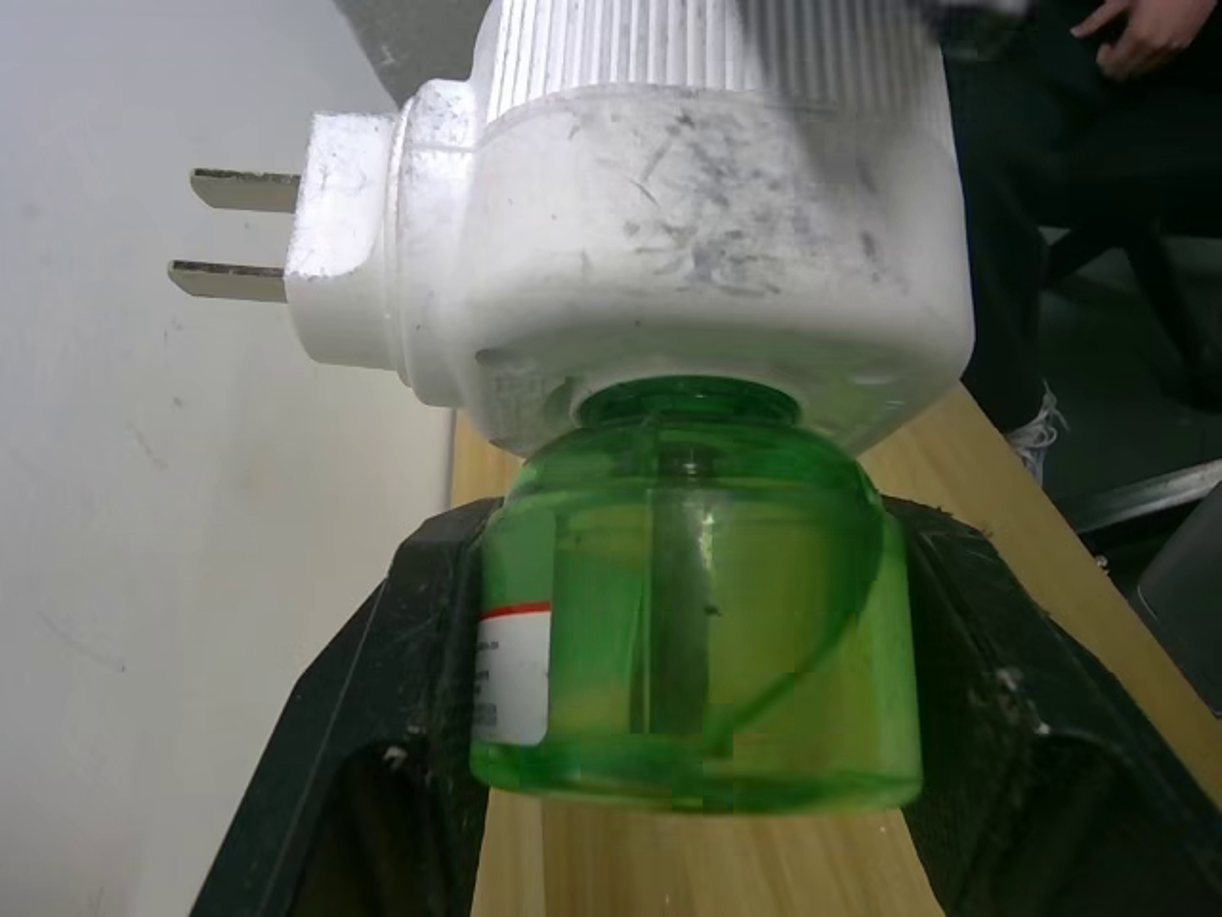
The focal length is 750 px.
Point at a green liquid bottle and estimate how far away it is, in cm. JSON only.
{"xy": [686, 598], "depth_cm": 6.1}
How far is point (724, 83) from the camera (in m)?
0.062
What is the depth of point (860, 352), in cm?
6.5
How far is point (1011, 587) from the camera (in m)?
0.069
